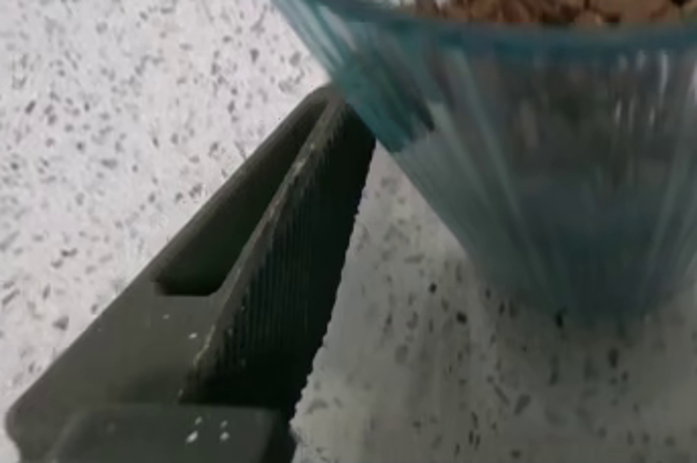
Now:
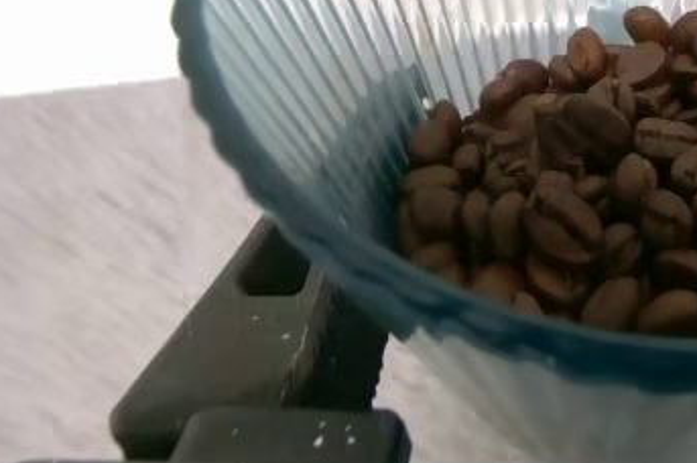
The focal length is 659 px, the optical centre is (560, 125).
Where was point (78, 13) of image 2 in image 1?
out of view
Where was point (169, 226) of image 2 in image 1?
out of view
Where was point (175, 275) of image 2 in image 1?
out of view
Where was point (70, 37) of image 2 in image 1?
out of view
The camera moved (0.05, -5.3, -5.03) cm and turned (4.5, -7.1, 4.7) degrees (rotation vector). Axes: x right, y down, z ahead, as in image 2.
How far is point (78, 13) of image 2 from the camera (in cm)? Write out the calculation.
In image 1: out of view, so can't triangulate
Estimated depth ≈ 31.3 cm
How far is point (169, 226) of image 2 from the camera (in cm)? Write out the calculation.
In image 1: out of view, so can't triangulate
Estimated depth ≈ 28.2 cm
